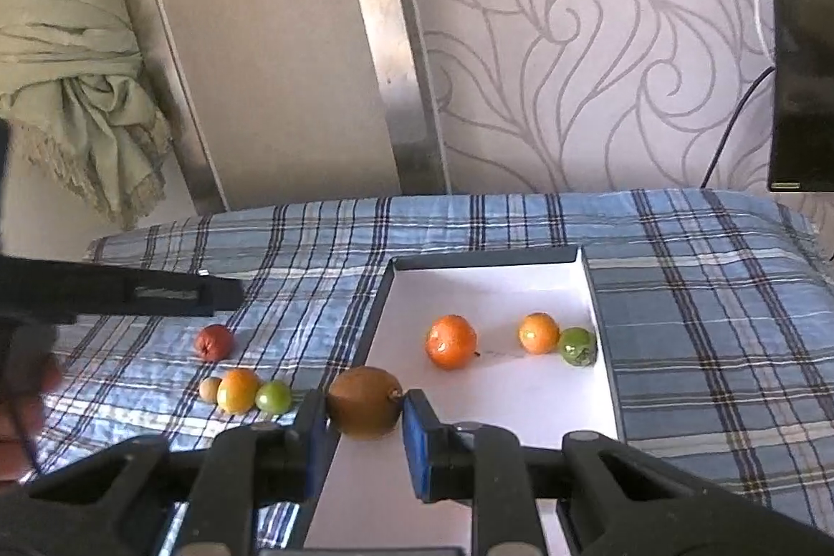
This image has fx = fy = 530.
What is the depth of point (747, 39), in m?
0.50
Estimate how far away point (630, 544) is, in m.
0.05
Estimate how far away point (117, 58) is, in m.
0.64
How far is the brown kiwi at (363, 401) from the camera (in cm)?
13.6
